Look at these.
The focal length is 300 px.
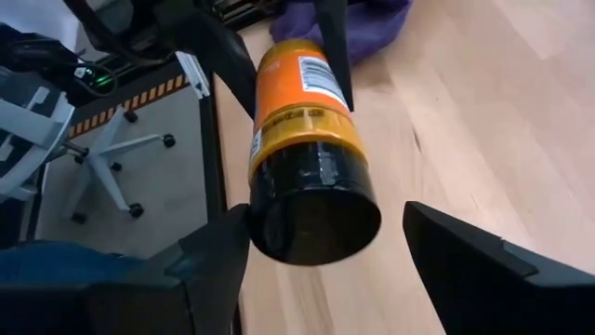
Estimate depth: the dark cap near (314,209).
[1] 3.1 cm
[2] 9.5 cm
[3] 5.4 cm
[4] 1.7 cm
2
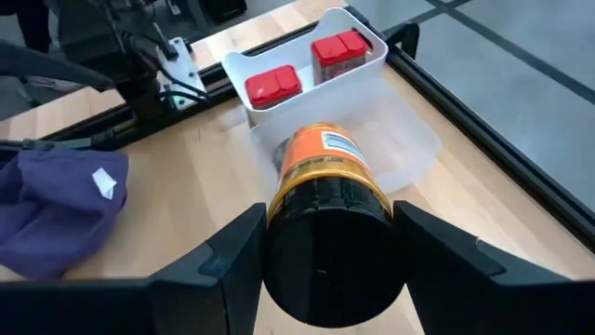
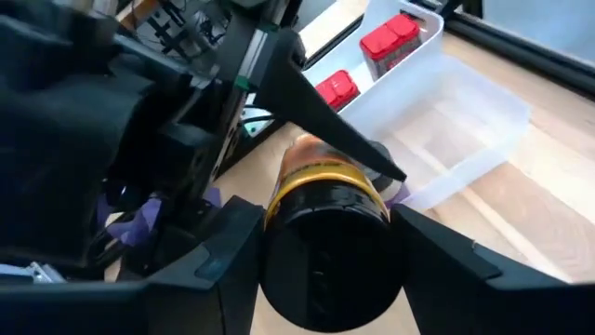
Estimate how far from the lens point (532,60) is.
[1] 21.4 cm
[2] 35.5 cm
2
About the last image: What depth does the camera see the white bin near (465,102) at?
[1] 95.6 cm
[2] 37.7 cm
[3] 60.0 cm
2
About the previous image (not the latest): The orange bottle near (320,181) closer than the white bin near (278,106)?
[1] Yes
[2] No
1
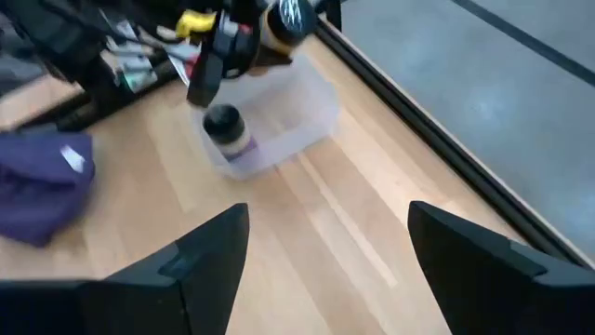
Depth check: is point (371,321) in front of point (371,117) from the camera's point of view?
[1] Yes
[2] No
1
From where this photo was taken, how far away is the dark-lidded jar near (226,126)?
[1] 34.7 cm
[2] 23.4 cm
1
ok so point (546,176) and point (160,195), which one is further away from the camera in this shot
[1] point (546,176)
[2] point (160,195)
1
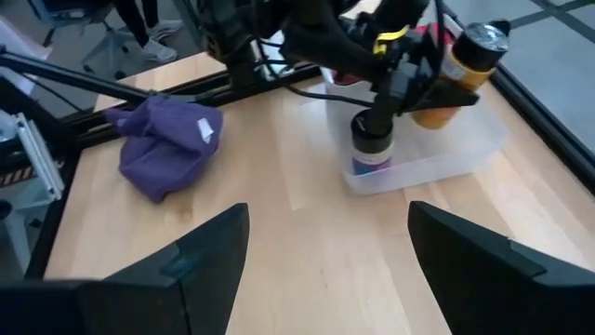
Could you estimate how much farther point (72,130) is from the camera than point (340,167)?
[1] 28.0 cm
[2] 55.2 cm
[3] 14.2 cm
3
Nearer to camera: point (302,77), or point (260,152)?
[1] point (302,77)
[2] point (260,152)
2
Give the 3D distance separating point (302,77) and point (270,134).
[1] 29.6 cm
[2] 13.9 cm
2
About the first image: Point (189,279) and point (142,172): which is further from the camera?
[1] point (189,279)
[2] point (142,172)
2
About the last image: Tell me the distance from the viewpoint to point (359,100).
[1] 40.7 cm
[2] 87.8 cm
1
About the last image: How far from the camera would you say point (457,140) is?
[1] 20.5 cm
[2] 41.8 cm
2
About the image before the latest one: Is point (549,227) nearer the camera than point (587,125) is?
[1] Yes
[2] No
1
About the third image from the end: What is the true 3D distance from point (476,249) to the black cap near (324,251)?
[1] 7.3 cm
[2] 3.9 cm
2
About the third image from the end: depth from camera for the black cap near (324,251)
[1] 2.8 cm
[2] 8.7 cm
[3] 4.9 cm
2
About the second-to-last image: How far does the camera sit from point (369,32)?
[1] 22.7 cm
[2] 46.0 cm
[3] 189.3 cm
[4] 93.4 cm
3
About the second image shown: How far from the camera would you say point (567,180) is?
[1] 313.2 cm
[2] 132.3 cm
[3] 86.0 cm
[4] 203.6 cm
2
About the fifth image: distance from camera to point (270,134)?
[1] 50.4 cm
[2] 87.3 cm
1
